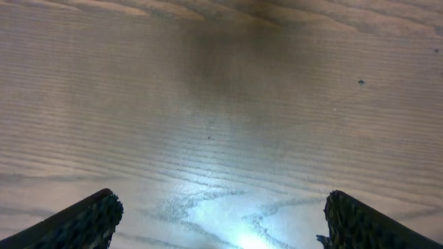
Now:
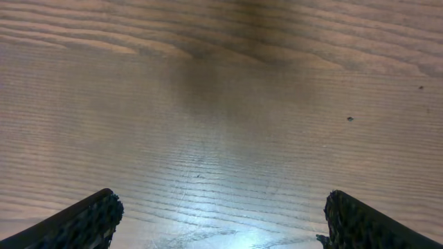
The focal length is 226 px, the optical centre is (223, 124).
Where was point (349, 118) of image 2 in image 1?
[360, 81]
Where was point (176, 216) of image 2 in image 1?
[188, 177]
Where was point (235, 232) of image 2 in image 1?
[244, 192]
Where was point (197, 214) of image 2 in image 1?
[208, 174]
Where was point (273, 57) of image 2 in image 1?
[285, 18]
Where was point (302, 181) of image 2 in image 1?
[311, 144]
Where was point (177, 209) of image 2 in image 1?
[188, 170]
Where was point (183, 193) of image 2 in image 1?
[195, 154]
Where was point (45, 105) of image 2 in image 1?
[60, 67]
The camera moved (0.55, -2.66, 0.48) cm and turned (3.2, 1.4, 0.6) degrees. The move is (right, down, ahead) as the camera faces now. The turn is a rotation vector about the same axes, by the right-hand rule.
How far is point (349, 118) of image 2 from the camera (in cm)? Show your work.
In image 1: (360, 81)
Lens distortion: small
With the camera's turn undone = (360, 81) rotated by (-3.2, -1.4, -0.6) degrees = (351, 93)
Shift in y = 93 − 118 = -25 px
Pixels from centre = 93 − 124 = -31 px
Depth = (focal length × move down − pixels from centre × move ahead) ÷ shift = (226 × (-2.66) − (-31) × 0.48) ÷ (-25) = (-601.16 − (-14.88)) ÷ (-25) = -586.28 ÷ (-25) = 23.5 cm
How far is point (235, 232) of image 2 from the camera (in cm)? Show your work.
In image 1: (244, 192)
Lens distortion: small
With the camera's turn undone = (244, 192) rotated by (-3.2, -1.4, -0.6) degrees = (240, 206)
Shift in y = 206 − 232 = -26 px
Pixels from centre = 206 − 124 = 82 px
Depth = (focal length × move down − pixels from centre × move ahead) ÷ shift = (226 × (-2.66) − 82 × 0.48) ÷ (-26) = (-601.16 − 39.36) ÷ (-26) = -640.52 ÷ (-26) = 24.6 cm
